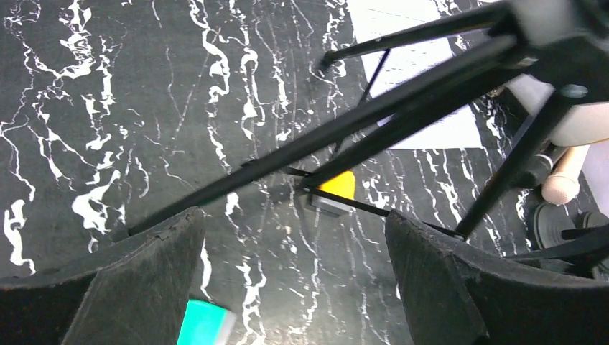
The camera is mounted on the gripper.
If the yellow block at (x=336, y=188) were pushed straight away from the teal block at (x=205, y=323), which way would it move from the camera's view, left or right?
right

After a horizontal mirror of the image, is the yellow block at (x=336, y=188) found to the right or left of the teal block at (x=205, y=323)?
left

